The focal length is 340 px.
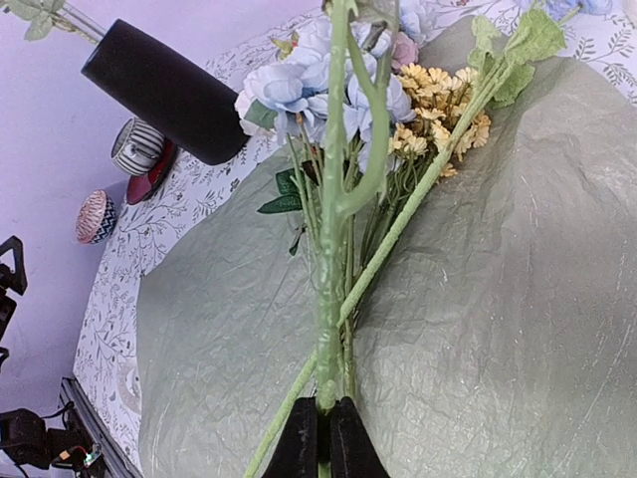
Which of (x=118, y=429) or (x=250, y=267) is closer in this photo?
(x=250, y=267)

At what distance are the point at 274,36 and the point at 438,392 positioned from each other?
0.55 m

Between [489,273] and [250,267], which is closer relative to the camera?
[489,273]

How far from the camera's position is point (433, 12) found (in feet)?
0.99

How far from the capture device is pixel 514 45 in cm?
18.1

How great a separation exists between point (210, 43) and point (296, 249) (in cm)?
53.8

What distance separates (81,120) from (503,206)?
777mm

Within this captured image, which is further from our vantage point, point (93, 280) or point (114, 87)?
point (93, 280)

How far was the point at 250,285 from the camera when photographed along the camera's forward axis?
299 millimetres

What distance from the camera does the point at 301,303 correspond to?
0.26m

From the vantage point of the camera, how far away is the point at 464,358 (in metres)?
0.17

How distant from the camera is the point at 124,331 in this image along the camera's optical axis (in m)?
0.43

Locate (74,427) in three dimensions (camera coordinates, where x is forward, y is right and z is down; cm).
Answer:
(43.3, -44.6, 34.6)

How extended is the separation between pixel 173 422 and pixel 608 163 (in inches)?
15.99

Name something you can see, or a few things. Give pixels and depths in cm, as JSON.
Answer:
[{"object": "small patterned bowl", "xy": [97, 216], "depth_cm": 56.4}, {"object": "red saucer", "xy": [153, 178], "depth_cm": 52.4}]

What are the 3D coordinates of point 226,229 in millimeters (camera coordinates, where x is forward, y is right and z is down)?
(352, -99, -8)

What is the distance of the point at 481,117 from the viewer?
0.21 m

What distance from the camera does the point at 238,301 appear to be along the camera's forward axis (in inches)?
11.83
